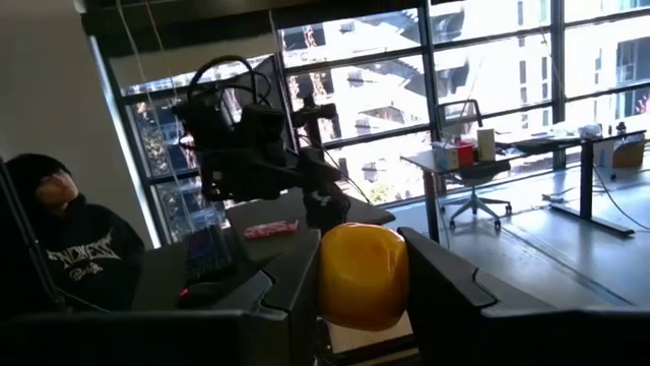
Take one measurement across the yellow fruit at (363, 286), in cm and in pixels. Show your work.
True size ≈ 2.8 cm
Endpoints: (362, 329), (365, 224)
Apparent size = √((365 - 362)² + (329 - 224)²) = 105 px
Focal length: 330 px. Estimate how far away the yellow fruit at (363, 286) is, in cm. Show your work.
Distance from the camera = focal length × true size / apparent size = 330 × 2.8 / 105 = 8.8 cm
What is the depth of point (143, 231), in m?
3.170
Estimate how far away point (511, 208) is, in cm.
327.1
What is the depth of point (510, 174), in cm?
372.8
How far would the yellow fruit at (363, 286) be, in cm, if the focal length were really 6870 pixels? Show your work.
Distance from the camera = focal length × true size / apparent size = 6870 × 2.8 / 105 = 183.2 cm
